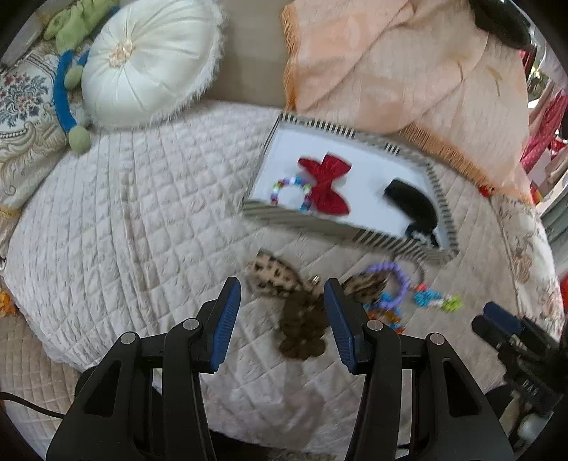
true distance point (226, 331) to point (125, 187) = 12 inches
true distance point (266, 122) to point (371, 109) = 9 inches
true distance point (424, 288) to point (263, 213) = 9 inches
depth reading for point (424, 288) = 10 inches
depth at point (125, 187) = 11 inches
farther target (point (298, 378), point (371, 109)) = point (371, 109)
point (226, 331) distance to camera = 3 inches
